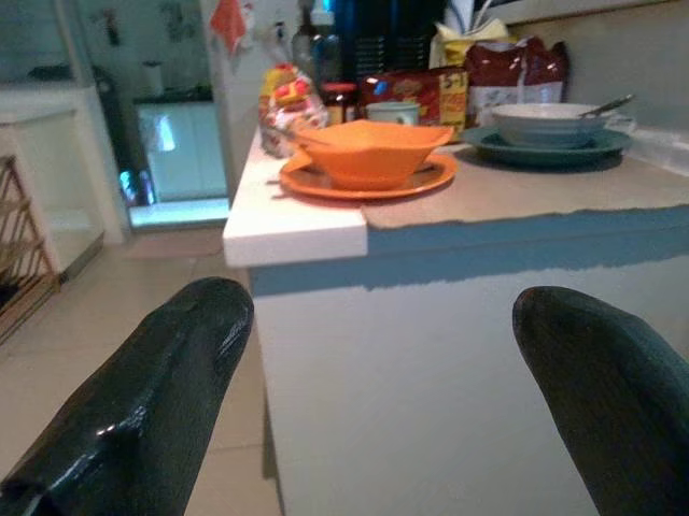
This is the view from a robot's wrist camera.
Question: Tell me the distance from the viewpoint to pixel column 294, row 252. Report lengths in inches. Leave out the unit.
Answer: 16.1

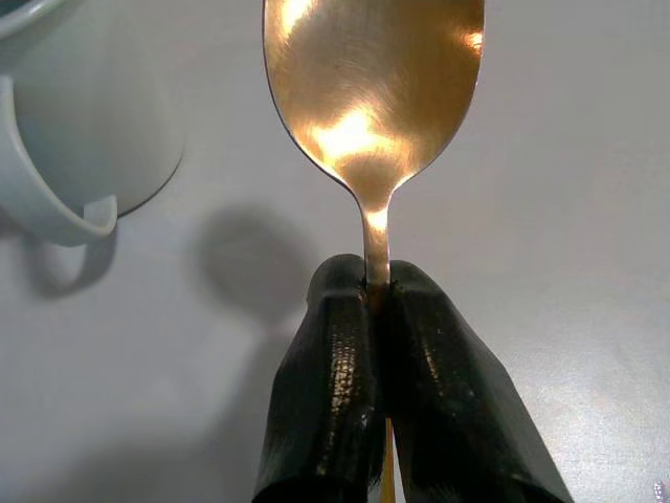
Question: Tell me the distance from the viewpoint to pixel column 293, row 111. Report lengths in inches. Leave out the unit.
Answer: 3.9

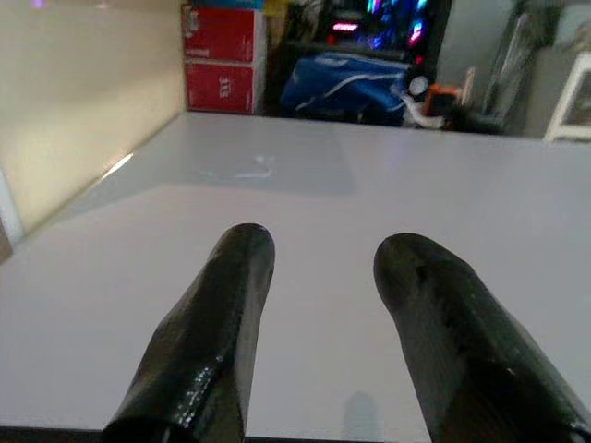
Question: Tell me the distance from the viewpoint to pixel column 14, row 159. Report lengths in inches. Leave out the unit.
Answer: 14.0

